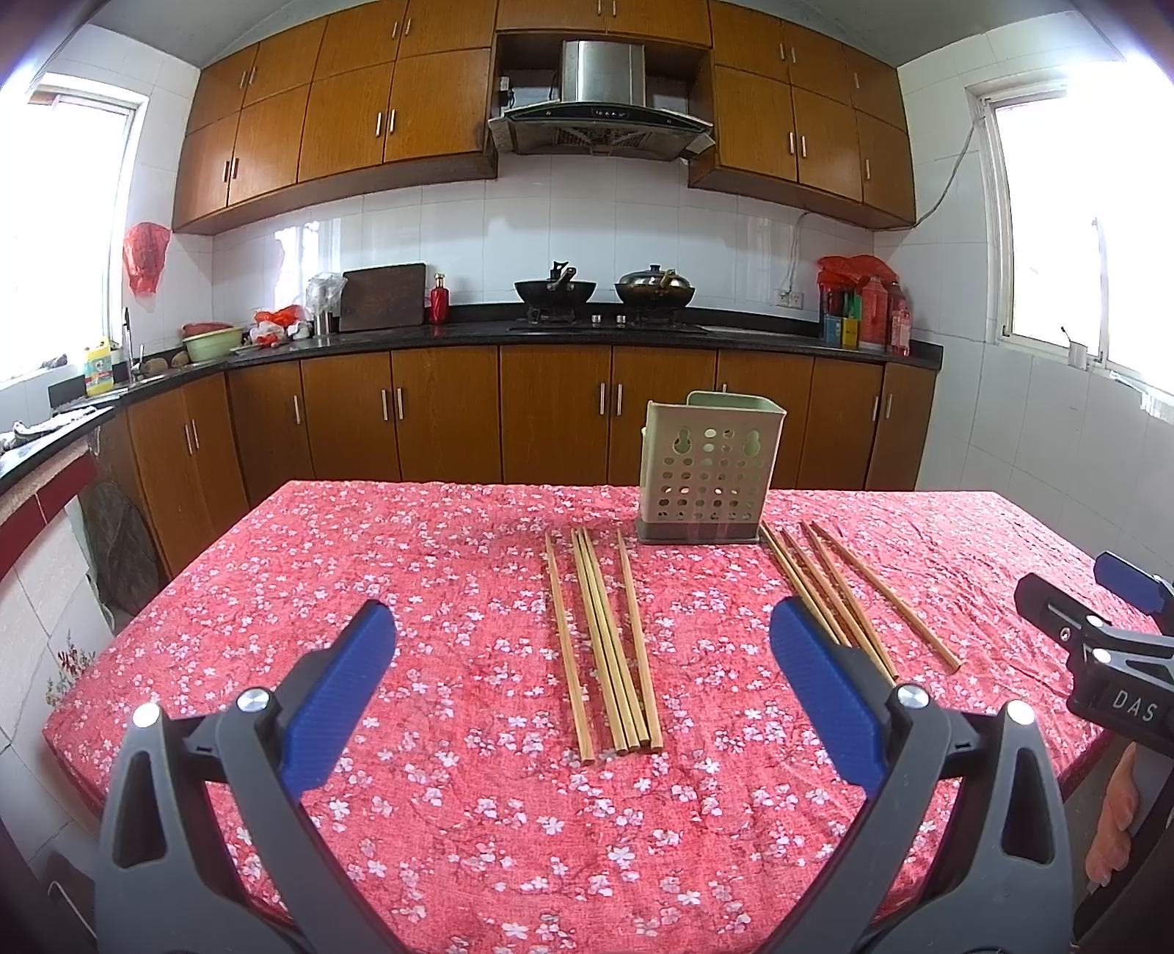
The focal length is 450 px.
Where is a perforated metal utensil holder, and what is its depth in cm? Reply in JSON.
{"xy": [706, 465], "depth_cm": 41.3}
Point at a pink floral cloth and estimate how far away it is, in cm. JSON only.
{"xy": [462, 813], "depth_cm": 17.5}
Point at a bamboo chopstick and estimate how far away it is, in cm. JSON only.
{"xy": [858, 564], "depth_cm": 39.5}
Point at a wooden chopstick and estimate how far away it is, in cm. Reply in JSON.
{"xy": [552, 568], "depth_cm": 39.0}
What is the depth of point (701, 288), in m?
1.93
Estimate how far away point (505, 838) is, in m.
0.16
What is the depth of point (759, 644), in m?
0.30
